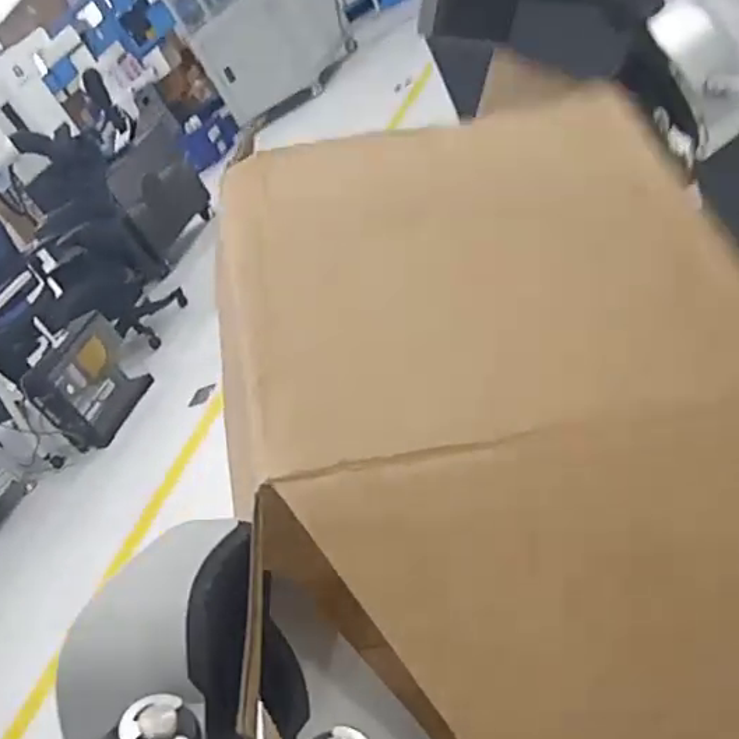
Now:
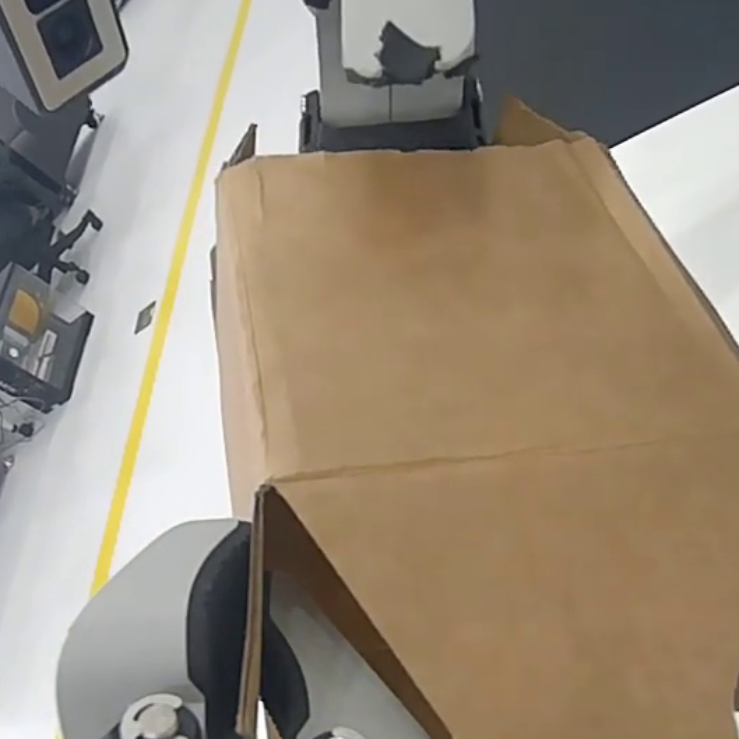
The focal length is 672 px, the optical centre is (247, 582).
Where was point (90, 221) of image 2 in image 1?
[177, 297]
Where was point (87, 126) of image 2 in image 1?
[199, 216]
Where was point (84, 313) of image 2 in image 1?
[146, 375]
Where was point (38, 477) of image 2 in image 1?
[53, 508]
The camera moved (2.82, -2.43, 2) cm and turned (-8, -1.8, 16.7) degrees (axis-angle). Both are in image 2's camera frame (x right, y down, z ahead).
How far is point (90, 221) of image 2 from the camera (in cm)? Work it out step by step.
Match in image 1: (177, 297)
Lens distortion: too large to triangulate
Depth ~ 354.0 cm
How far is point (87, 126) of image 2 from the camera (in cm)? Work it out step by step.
Match in image 1: (199, 216)
Lens distortion: too large to triangulate
Depth ~ 431.4 cm
